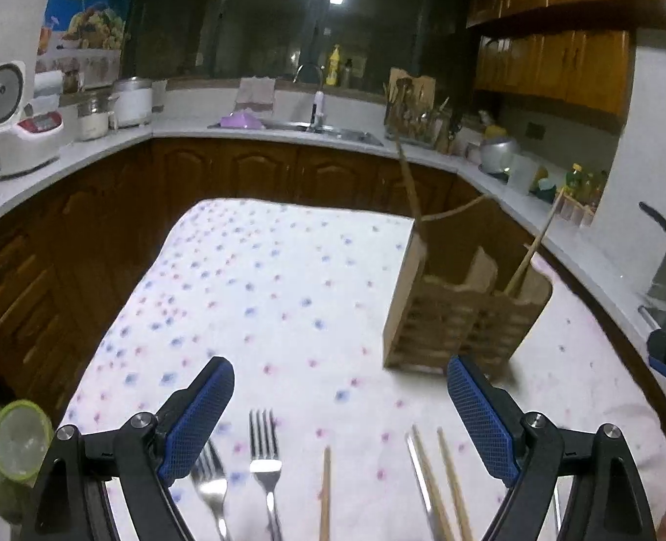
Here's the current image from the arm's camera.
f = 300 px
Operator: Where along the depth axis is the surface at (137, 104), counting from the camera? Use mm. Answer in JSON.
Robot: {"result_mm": 1149}
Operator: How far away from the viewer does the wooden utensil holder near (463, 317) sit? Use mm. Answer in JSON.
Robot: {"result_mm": 259}
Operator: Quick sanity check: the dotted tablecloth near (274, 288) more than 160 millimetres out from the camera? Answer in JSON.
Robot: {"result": true}
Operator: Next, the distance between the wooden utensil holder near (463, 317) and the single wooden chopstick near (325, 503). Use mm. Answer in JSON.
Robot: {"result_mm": 200}
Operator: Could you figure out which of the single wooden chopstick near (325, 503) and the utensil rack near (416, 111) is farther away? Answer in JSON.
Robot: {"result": "utensil rack"}
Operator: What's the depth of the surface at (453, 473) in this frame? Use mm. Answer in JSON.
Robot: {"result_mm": 204}
